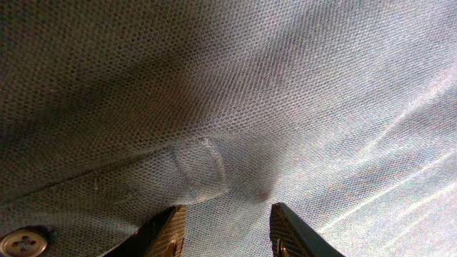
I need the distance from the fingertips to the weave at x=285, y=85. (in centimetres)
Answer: 5.5cm
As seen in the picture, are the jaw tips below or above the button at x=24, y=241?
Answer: above
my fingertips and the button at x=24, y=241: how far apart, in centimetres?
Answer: 7.1cm
